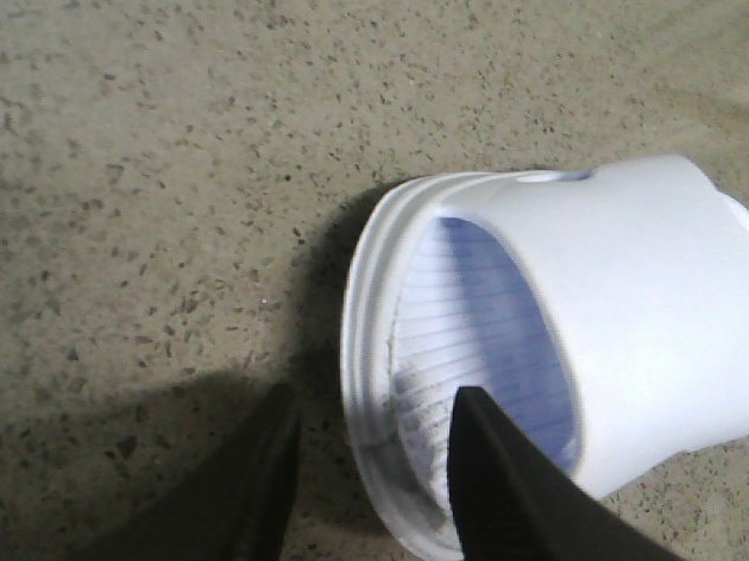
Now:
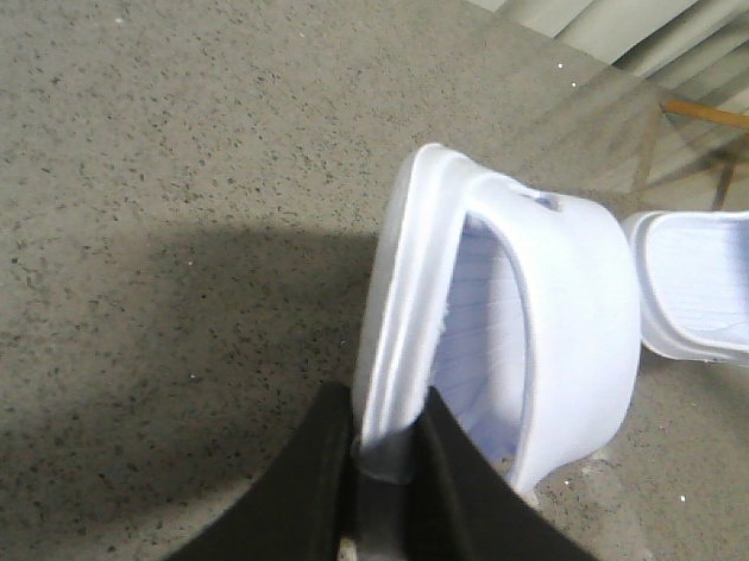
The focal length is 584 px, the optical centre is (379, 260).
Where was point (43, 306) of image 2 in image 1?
[26, 164]
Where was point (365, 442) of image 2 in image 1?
moved
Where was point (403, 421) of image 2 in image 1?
moved
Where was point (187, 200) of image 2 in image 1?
[269, 23]
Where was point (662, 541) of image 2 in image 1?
out of view
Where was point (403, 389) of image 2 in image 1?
moved
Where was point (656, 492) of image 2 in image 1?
out of view
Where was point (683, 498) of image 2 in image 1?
out of view
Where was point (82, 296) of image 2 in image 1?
[94, 155]
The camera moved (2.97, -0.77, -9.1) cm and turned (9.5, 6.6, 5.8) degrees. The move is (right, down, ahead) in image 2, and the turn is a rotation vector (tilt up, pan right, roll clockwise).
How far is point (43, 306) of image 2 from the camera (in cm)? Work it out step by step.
Match in image 1: (26, 164)
Lens distortion: small
With the camera's turn undone = (26, 164) rotated by (-9.5, -6.6, -5.8) degrees = (-73, 300)
Disparity in x = -73 − 43 = -116 px
Pixels from centre = -73 − 379 = -452 px
Depth = (focal length × move right − pixels from centre × move ahead) / disparity = (584 × 2.97 − (-452) × (-9.1)) / (-116) = (1734.48 − 4113.2) / (-116) = -2378.72 / (-116) = 20.5 cm
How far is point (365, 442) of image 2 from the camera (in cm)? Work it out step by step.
Match in image 1: it moved, so can't triangulate
Depth by eye ≈ 9.3 cm
